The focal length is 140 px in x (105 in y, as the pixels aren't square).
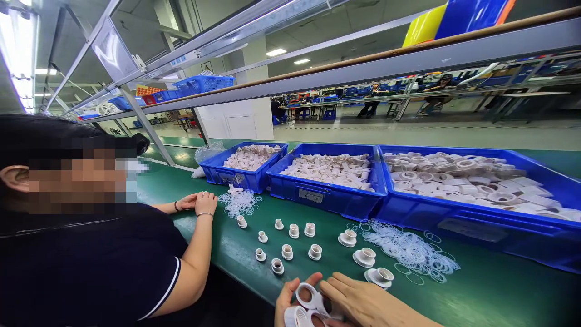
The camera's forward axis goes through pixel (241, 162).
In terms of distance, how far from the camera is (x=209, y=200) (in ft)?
1.816

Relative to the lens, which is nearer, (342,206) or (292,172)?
(342,206)

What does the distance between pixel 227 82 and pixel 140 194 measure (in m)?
0.977

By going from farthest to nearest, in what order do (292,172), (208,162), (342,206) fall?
1. (208,162)
2. (292,172)
3. (342,206)

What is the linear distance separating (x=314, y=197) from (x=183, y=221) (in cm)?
55.1

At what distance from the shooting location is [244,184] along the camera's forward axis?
27.30 inches

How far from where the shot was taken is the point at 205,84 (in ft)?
2.241

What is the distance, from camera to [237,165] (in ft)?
2.811

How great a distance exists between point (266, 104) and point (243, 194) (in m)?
2.248

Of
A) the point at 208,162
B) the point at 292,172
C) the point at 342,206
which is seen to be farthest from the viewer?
the point at 208,162

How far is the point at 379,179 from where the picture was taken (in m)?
0.458

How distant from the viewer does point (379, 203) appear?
0.442 m

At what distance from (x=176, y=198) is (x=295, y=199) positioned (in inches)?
24.51

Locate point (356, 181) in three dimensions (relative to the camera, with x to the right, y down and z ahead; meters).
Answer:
(0.424, 0.094, 0.526)

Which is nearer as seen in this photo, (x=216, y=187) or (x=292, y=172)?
(x=292, y=172)

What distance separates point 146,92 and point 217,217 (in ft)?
3.284

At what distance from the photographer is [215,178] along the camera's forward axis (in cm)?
77.6

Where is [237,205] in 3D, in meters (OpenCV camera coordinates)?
(-0.023, 0.244, 0.614)

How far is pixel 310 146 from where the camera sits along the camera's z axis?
887 mm

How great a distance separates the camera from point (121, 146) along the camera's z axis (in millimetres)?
373

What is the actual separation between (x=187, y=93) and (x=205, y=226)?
0.847 m

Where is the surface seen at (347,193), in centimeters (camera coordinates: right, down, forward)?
(31.4, 12.0, 42.3)
